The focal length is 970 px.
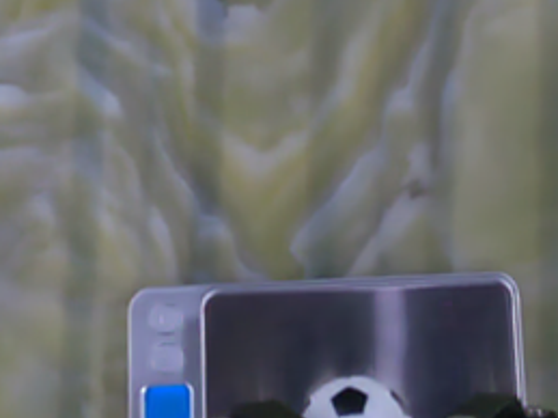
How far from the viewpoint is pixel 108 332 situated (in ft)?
1.097

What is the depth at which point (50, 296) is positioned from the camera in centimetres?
33.7

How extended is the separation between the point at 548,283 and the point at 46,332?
0.551ft

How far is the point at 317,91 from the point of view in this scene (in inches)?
13.09

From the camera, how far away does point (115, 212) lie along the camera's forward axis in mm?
337

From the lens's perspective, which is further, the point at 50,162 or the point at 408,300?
the point at 50,162

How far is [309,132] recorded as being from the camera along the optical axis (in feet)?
1.089

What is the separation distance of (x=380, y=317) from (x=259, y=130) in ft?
0.251

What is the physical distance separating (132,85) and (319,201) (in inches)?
2.98

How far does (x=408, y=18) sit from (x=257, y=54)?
5.4 cm

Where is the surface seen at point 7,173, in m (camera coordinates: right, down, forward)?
(-0.091, -0.012, 0.340)

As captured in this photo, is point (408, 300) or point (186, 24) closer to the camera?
point (408, 300)

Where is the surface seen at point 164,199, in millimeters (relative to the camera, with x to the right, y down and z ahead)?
(-38, -3, 336)

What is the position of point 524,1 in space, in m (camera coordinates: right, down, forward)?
(0.085, -0.072, 0.327)

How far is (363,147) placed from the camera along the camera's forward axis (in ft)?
1.082

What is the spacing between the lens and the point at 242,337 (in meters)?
0.316

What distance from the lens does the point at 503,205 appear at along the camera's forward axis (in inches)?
12.73

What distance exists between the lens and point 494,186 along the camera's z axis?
32.4 centimetres

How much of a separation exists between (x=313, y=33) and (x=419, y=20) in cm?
3.7
